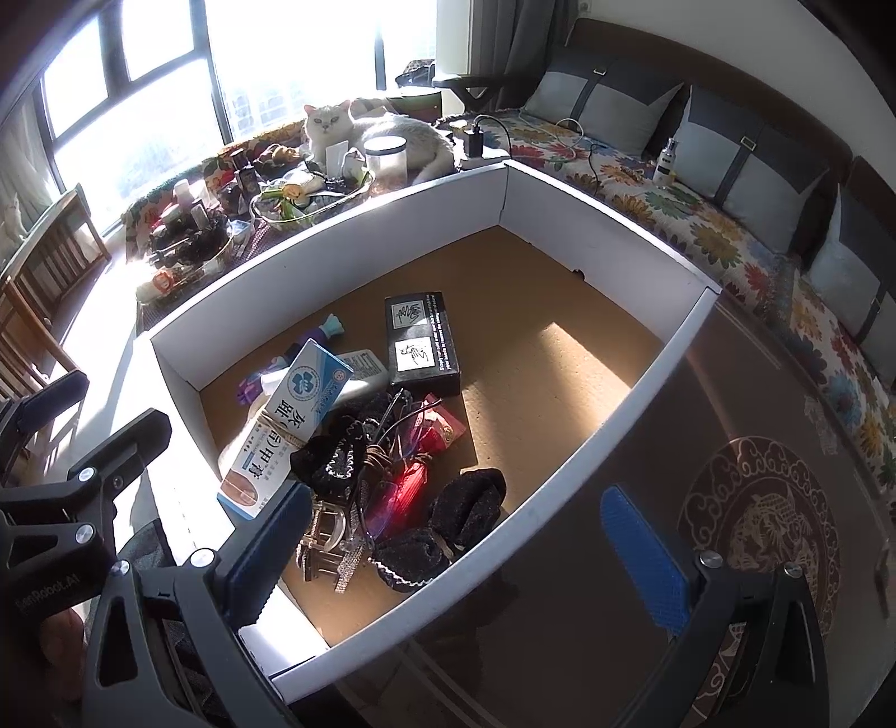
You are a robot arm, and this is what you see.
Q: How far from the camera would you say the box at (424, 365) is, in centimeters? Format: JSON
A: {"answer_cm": 28.1}
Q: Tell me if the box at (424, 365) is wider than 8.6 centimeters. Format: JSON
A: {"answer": false}
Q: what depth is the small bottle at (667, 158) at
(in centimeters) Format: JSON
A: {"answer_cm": 69.0}
